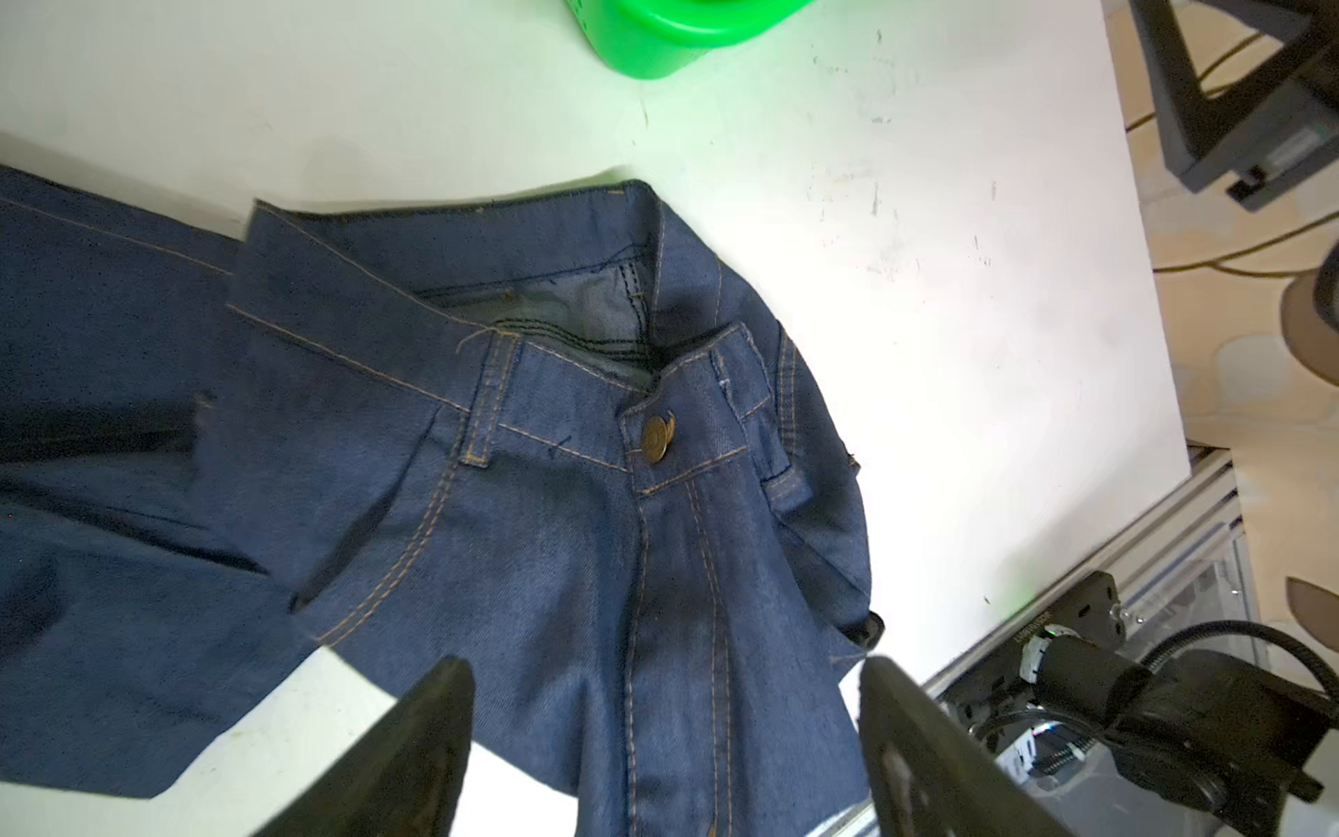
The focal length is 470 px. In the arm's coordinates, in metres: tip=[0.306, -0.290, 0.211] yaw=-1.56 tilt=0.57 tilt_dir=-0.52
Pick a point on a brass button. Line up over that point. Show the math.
Brass button: at (657, 431)
Spot straight below the gripper: (562, 517)
Gap right in the image ≈ 0.039 m
Gap up in the image ≈ 0.047 m
Image right, in the arm's axes = (cos(yaw), sin(yaw)) = (cos(-1.56), sin(-1.56)) = (0.011, -1.000)
Image up, in the arm's axes = (-sin(yaw), cos(yaw)) = (1.000, 0.011)
Move = gap right · image right + gap up · image up = 0.039 · (0.011, -1.000) + 0.047 · (1.000, 0.011) = (0.047, -0.038) m
Goal = tip + move = (0.306, -0.290) + (0.047, -0.038) = (0.353, -0.328) m
Length of the move = √(0.047² + (-0.038)²) = 0.060 m
Lined up before moving (within 0.02 m)? 0.060 ≥ 0.02, so no
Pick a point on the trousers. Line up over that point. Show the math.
Trousers: at (411, 437)
Spot straight below the gripper: (562, 517)
Gap right in the image ≈ -0.070 m
Gap up in the image ≈ 0.046 m
Image right, in the arm's axes = (cos(yaw), sin(yaw)) = (cos(-1.56), sin(-1.56)) = (0.011, -1.000)
Image up, in the arm's axes = (-sin(yaw), cos(yaw)) = (1.000, 0.011)
Move = gap right · image right + gap up · image up = -0.070 · (0.011, -1.000) + 0.046 · (1.000, 0.011) = (0.045, 0.071) m
Goal = tip + move = (0.306, -0.290) + (0.045, 0.071) = (0.351, -0.219) m
Length of the move = √(0.045² + 0.071²) = 0.084 m
Lined up before moving (within 0.02 m)? 0.084 ≥ 0.02, so no
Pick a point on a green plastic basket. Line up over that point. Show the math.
Green plastic basket: at (648, 36)
Spot straight below the gripper: (562, 517)
Gap right in the image ≈ 0.031 m
Gap up in the image ≈ 0.218 m
Image right, in the arm's axes = (cos(yaw), sin(yaw)) = (cos(-1.56), sin(-1.56)) = (0.011, -1.000)
Image up, in the arm's axes = (-sin(yaw), cos(yaw)) = (1.000, 0.011)
Move = gap right · image right + gap up · image up = 0.031 · (0.011, -1.000) + 0.218 · (1.000, 0.011) = (0.218, -0.029) m
Goal = tip + move = (0.306, -0.290) + (0.218, -0.029) = (0.524, -0.319) m
Length of the move = √(0.218² + (-0.029)²) = 0.220 m
Lined up before moving (within 0.02 m)? 0.220 ≥ 0.02, so no
